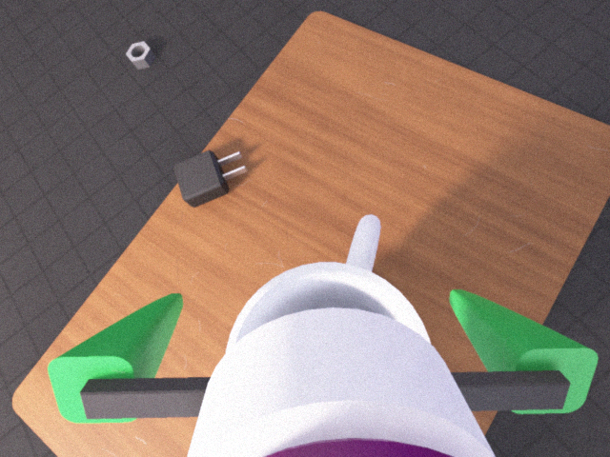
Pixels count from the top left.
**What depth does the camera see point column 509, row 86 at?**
28.5 cm

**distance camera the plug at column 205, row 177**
27.8 cm

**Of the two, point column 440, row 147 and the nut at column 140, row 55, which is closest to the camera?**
point column 440, row 147

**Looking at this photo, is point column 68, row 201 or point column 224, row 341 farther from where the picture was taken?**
point column 68, row 201

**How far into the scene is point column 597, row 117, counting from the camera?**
26.9 cm

